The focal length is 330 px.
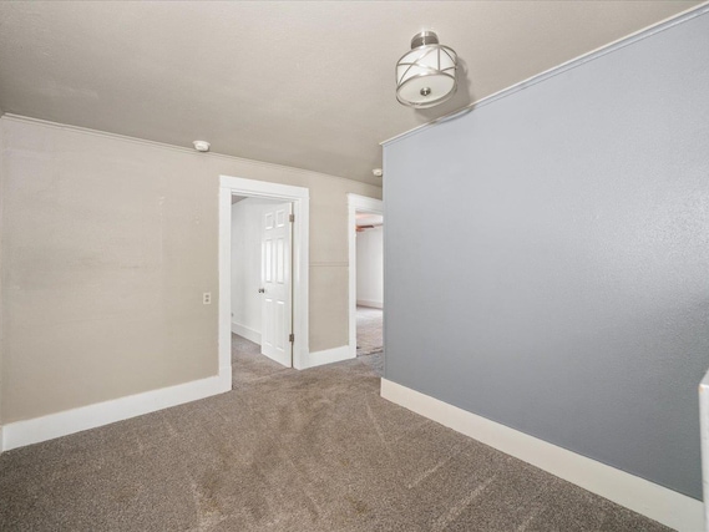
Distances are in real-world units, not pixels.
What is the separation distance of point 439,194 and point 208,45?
183cm

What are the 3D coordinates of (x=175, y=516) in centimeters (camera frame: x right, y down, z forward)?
(-94, 131, 170)

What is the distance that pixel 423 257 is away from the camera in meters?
2.80

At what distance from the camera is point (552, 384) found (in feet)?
6.84

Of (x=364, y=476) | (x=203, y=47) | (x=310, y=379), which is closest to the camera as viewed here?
(x=203, y=47)

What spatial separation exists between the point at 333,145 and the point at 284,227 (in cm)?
130

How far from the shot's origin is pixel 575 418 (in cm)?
200

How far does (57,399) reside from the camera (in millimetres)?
2455

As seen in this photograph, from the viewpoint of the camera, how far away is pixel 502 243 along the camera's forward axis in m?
2.30

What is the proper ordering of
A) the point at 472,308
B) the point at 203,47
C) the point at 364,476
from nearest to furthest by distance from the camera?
the point at 203,47, the point at 364,476, the point at 472,308

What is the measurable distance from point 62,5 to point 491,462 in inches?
130

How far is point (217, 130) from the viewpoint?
8.78 ft

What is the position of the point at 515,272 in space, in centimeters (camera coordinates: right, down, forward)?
(106, 4, 225)

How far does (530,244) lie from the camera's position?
218 centimetres

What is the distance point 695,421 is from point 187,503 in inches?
102

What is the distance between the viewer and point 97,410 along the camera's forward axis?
259 centimetres

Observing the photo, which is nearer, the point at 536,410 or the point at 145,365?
the point at 536,410

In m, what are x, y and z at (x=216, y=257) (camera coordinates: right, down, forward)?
(-1.38, -0.09, 3.25)

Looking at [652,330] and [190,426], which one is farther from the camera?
[190,426]

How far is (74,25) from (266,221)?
3004 mm

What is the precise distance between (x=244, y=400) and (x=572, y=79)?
345cm

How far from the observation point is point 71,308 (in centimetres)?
252

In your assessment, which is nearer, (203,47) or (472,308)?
(203,47)
